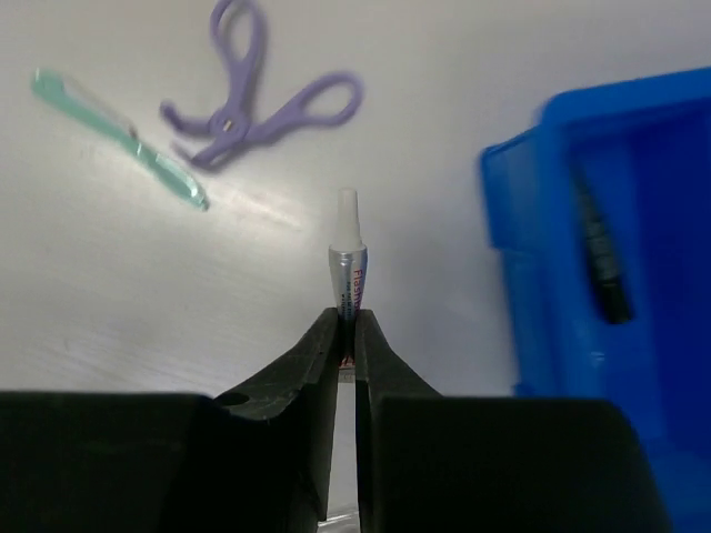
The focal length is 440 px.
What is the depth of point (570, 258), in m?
0.172
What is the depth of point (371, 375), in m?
0.088
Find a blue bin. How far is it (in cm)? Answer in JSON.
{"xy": [522, 255], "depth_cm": 20.1}
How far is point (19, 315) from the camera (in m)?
0.219
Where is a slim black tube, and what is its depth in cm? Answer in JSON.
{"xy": [600, 261], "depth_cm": 22.6}
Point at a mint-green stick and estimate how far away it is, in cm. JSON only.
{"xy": [123, 138], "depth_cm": 21.4}
